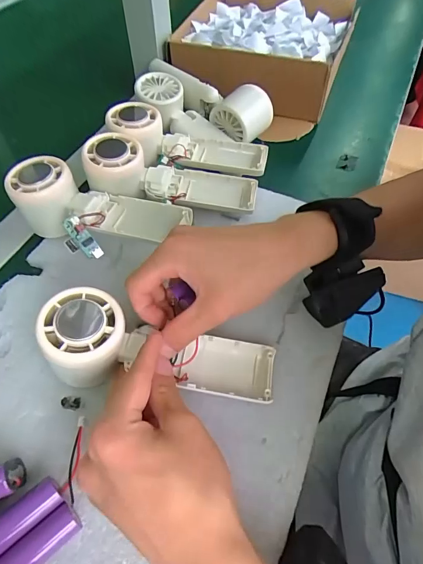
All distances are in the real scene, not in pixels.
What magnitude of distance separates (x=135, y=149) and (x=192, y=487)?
290mm

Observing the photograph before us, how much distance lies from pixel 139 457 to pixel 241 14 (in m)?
0.593

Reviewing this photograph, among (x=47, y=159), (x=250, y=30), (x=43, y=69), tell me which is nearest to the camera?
(x=47, y=159)

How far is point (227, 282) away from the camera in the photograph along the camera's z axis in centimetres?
24.7

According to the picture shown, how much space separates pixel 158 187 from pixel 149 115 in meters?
0.085

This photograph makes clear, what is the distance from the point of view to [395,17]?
94.2cm

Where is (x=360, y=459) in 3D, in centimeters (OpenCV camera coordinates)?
(13.3, 15.8, 33.6)

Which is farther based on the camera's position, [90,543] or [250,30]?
[250,30]

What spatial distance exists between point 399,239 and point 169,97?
0.284 metres

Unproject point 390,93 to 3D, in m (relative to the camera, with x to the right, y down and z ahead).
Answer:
(0.582, -0.613, 1.226)

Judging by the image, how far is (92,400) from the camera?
277mm

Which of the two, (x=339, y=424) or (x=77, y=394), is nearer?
(x=77, y=394)

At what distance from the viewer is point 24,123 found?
2.102 ft

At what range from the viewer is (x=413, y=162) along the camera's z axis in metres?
1.142

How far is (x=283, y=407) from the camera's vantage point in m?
0.270

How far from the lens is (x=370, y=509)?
0.989 feet

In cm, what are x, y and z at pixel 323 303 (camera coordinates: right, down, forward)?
(8.1, 1.5, 27.4)

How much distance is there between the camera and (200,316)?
0.251 metres

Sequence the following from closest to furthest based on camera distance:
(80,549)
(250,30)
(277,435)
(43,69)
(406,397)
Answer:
1. (80,549)
2. (277,435)
3. (406,397)
4. (250,30)
5. (43,69)

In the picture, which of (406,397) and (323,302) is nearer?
(323,302)

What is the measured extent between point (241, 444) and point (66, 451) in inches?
4.63

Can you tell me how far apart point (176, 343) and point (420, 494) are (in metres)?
0.173

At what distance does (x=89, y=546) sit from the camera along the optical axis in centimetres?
22.3
